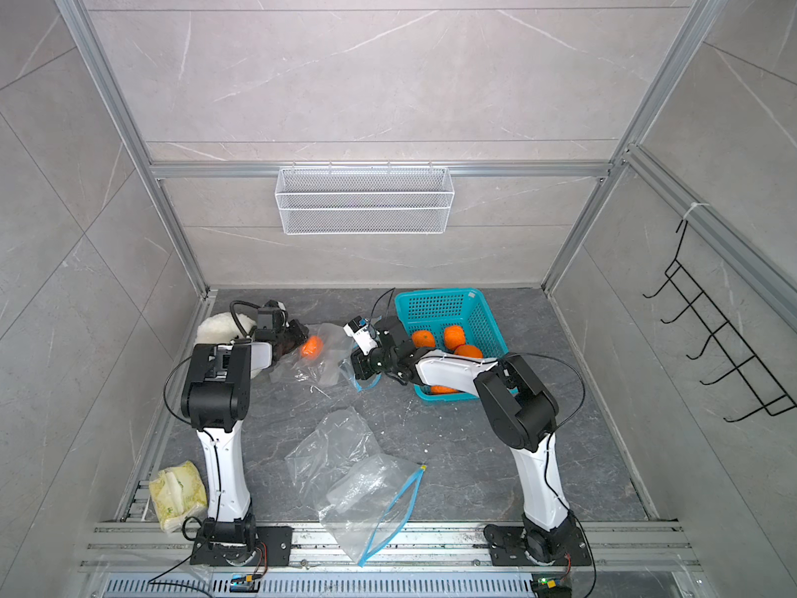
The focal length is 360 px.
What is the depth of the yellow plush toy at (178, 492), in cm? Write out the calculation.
Physical span ≈ 11.8 cm
Edges: (170, 466), (187, 518)
Apparent span = sqrt((187 - 170)^2 + (518 - 466)^2) = 55 px
Distance = focal length * physical span / apparent span = 360 * 11.8 / 55 = 77.2 cm
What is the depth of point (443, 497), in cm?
81.6
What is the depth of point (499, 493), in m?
0.822
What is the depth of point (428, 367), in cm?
71.2
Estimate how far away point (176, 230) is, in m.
1.061
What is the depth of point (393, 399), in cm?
96.9
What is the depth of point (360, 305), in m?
1.182
